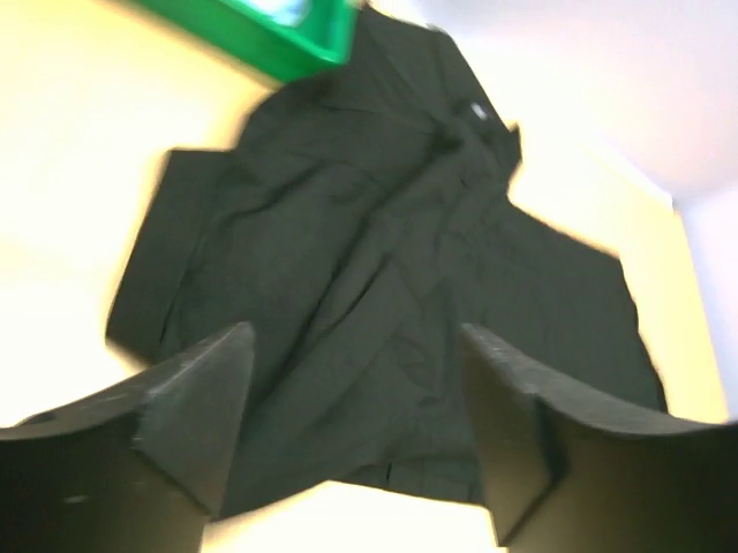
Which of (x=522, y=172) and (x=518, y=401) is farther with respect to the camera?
(x=522, y=172)

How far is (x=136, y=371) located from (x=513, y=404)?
0.269 metres

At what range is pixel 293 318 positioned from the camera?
356mm

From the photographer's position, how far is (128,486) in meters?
0.076

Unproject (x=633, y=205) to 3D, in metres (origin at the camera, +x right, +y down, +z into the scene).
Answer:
(0.467, -0.138, 0.799)

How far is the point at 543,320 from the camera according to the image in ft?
1.774

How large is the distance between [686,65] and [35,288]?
78.9 cm

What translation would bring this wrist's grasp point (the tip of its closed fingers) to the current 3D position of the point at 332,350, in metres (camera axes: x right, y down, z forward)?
(-0.025, 0.037, 0.206)

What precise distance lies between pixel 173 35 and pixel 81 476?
42.1 centimetres

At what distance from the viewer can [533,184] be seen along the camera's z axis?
2.067ft

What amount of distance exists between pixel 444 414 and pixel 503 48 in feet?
1.688

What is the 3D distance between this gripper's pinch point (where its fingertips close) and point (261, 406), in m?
0.184

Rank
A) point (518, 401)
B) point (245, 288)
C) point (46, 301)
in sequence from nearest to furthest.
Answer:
1. point (518, 401)
2. point (46, 301)
3. point (245, 288)

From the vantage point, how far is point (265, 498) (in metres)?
0.290

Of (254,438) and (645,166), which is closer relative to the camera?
(254,438)

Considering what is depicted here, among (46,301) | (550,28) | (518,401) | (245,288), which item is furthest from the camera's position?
(550,28)

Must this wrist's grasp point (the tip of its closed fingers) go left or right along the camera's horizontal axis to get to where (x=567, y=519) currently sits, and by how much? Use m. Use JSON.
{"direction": "right", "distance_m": 0.037}

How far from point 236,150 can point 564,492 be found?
37.3 centimetres

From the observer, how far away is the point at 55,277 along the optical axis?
281 millimetres

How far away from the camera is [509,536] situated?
0.100m

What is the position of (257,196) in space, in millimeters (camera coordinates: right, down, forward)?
(-96, -73, 380)

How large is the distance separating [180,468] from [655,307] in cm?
79.9

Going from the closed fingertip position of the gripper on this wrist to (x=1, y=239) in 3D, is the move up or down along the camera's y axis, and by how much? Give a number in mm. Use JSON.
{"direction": "up", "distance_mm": 43}

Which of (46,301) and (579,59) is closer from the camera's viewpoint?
(46,301)

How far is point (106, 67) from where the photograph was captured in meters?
0.342

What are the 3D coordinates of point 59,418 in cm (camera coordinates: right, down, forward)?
(-5.1, 2.2, 7.3)

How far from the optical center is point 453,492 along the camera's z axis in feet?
1.275
